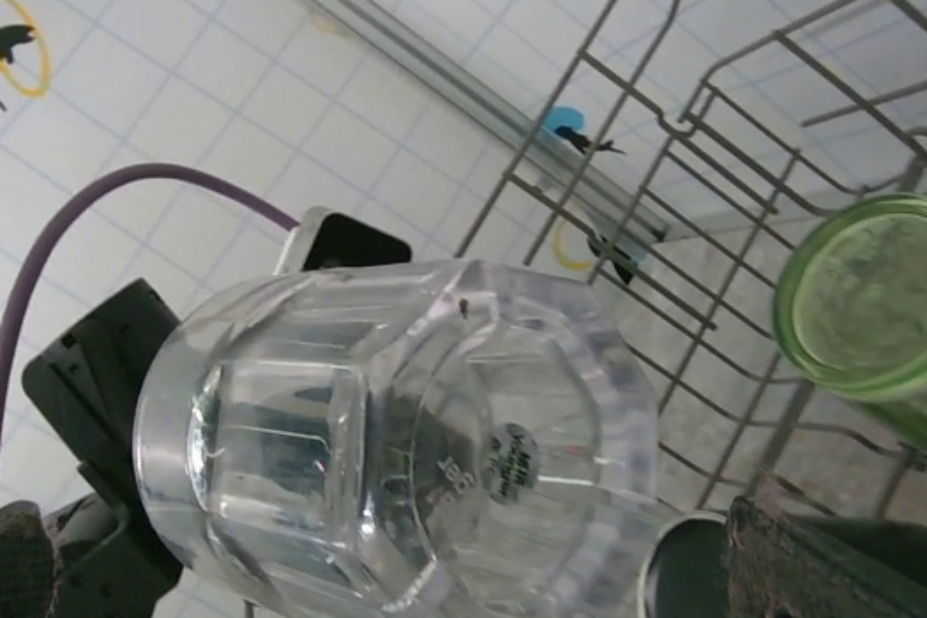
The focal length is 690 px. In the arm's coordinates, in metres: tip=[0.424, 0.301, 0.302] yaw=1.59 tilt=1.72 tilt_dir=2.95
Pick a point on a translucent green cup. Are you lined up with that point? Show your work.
Translucent green cup: at (850, 297)
Where the gripper would land, going straight down: (383, 537)
Gap right in the image ≈ 0.086 m
Gap up in the image ≈ 0.110 m
Image right, in the arm's axes = (cos(yaw), sin(yaw)) = (cos(1.59), sin(1.59)) = (-0.019, 1.000)
Image up, in the arm's axes = (-sin(yaw), cos(yaw)) = (-1.000, -0.019)
Move = gap right * image right + gap up * image up = 0.086 * (-0.019, 1.000) + 0.110 * (-1.000, -0.019) = (-0.112, 0.084) m
Target = tip + move = (0.424, 0.301) + (-0.112, 0.084) = (0.312, 0.385) m
Distance to move = sqrt((-0.112)^2 + 0.084^2) = 0.140 m
Lined up (within 0.02 m)? 0.140 >= 0.02, so no
